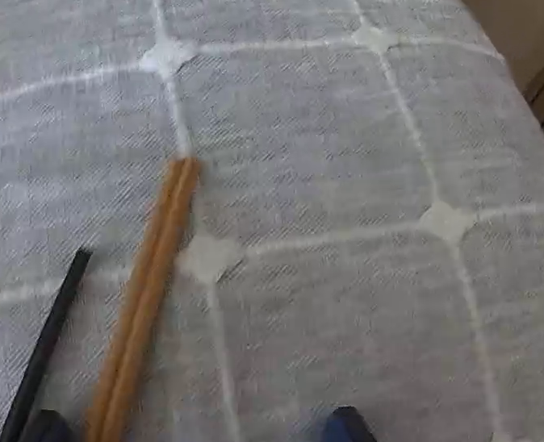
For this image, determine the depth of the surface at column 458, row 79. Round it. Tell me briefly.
Depth: 16 cm.
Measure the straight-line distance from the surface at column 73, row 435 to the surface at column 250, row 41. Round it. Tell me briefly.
13 cm or so.
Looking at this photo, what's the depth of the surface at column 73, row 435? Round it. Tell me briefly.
Around 10 cm.
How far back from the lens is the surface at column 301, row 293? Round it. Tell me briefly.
13 cm.
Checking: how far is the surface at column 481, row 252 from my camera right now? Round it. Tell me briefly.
Estimated at 14 cm.
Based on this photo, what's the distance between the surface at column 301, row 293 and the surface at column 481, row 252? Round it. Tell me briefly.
Just about 6 cm.
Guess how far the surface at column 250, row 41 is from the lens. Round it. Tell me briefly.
Somewhere near 16 cm.
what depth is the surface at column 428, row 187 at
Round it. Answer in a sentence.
The surface at column 428, row 187 sits about 15 cm away.
